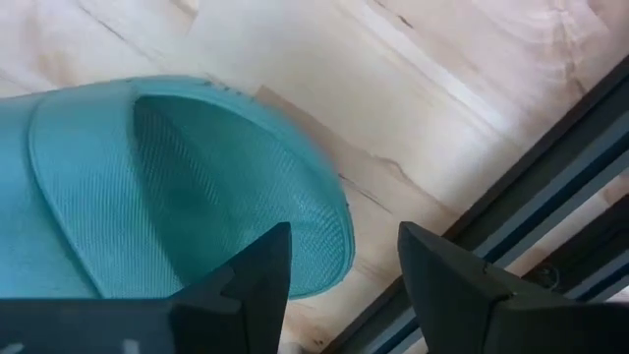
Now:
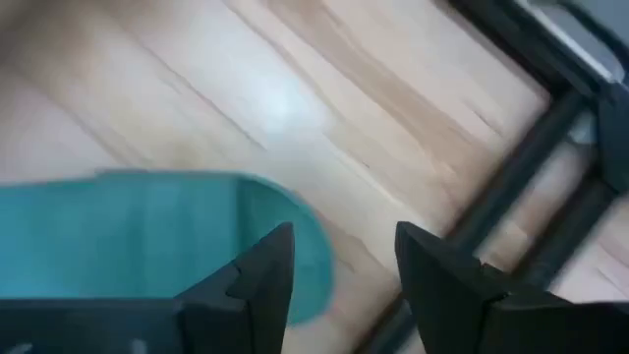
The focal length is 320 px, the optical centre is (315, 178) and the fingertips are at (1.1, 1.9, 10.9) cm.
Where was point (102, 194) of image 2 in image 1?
out of view
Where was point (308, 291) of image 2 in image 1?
[312, 257]
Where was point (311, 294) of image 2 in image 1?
[316, 262]
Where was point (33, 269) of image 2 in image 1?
out of view
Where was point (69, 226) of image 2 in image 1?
out of view
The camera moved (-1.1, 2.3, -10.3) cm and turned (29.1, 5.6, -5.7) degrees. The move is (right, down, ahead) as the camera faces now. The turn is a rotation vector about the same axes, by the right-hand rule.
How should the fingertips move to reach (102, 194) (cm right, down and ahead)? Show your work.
In image 1: out of view, so can't triangulate
Depth ≈ 21.0 cm
Right of the camera = (x - centre x) * depth / focal length = (102 - 315) * 21.0 / 320 = -14.0 cm
Down from the camera = (y - centre y) * depth / focal length = (194 - 178) * 21.0 / 320 = 1.1 cm
From the fingertips = (right, down, depth) - fingertips = (-14.0, 1.1, 21.0) - (1.1, 1.9, 10.9) = (-15.1, -0.8, 10.1) cm
Between the fingers? no
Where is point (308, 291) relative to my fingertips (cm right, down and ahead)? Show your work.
In image 1: (312, 257)
Lens distortion: small
Without the rotation = (312, 257) rotated by (-29.1, -5.6, 5.7) degrees = (253, 475)
Shift in y = 475 - 291 = 184 px
Pixels from centre = 475 - 178 = 297 px
Depth = (focal length * move down - pixels from centre * move ahead) / shift = (320 * 2.3 - 297 * (-10.3)) / 184 = (736 - (-3059.1)) / 184 = 3795.1 / 184 = 20.6 cm
Right of the camera = (x - centre x) * depth / focal length = (308 - 315) * 20.6 / 320 = -0.5 cm
Down from the camera = (y - centre y) * depth / focal length = (291 - 178) * 20.6 / 320 = 7.3 cm
From the fingertips = (right, down, depth) - fingertips = (-0.5, 7.3, 20.6) - (1.1, 1.9, 10.9) = (-1.6, 5.4, 9.7) cm
Between the fingers? no
